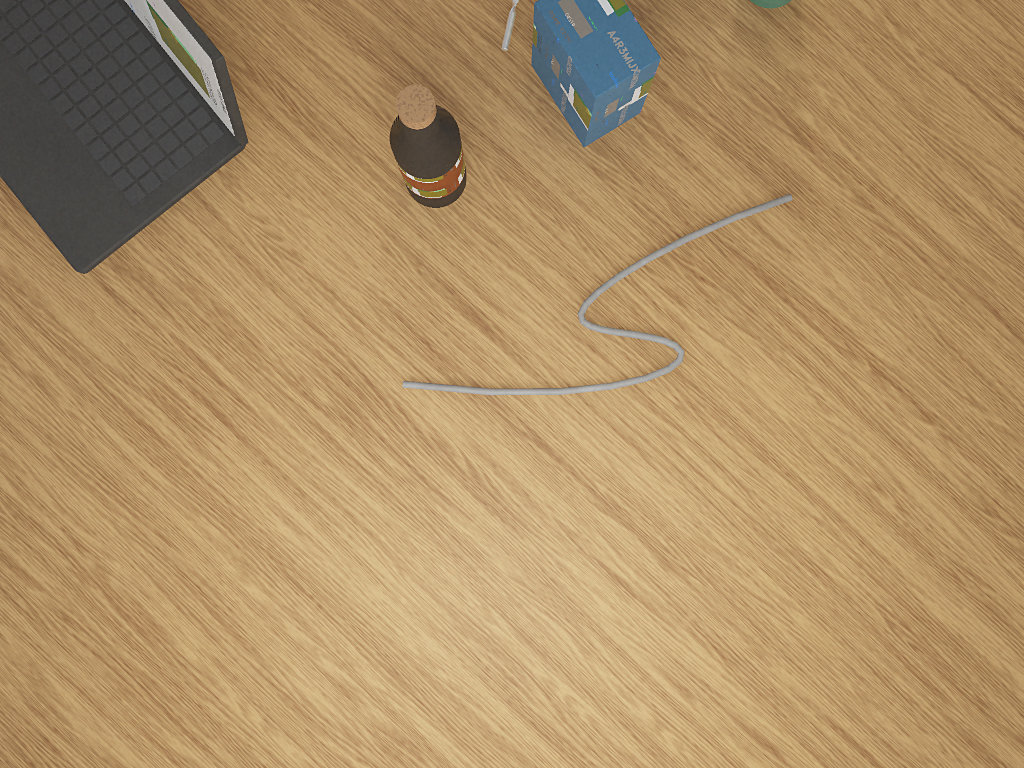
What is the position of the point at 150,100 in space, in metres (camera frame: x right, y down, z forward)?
(-0.349, -0.273, 1.078)

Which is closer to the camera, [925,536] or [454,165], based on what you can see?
[454,165]

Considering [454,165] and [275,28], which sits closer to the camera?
[454,165]

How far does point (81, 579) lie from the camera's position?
1.063 metres

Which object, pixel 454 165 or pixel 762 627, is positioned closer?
pixel 454 165

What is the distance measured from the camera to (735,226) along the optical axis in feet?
3.556

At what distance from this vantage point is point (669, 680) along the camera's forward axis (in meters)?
1.058

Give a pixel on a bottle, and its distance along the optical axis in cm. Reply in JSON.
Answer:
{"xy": [427, 148], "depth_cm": 91.6}

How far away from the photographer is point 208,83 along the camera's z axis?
0.992 meters

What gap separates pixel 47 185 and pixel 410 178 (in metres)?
0.368

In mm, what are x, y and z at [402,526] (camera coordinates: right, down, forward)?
(-104, 136, 1066)

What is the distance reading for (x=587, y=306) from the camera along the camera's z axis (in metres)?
1.073

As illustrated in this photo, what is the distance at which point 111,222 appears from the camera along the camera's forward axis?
1072 mm

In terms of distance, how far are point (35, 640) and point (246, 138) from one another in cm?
51.7

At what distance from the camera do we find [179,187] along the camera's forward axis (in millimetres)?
1074

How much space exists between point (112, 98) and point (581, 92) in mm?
459

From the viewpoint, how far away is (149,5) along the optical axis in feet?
3.207

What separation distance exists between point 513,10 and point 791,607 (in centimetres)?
63.5
